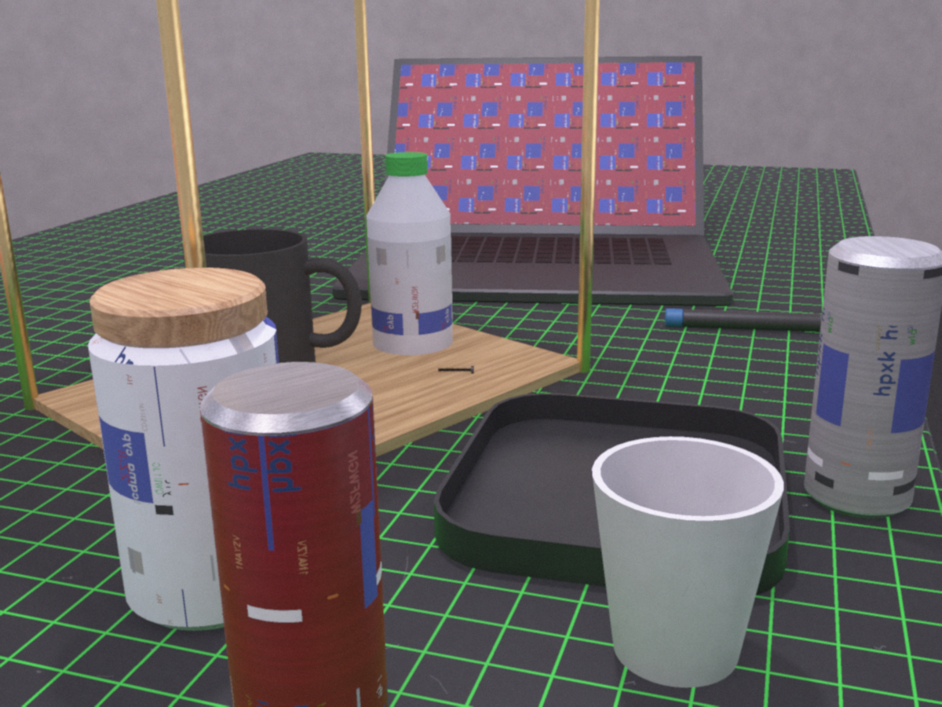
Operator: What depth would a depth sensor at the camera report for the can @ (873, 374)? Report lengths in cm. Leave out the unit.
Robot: 46.8
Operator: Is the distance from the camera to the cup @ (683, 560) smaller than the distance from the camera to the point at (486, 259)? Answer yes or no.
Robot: yes
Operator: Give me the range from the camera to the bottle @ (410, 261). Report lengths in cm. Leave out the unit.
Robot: 69.6
